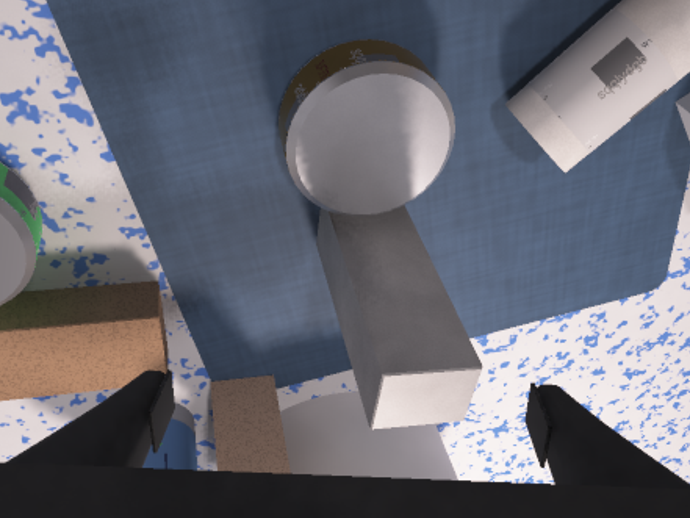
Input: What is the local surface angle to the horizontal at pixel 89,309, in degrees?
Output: 90 degrees
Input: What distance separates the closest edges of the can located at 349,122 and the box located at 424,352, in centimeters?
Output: 0.5 cm
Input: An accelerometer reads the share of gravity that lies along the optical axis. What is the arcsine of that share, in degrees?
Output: 49 degrees
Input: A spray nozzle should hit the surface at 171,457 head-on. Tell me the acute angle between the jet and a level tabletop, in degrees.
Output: 0 degrees
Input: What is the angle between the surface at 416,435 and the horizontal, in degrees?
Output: 88 degrees
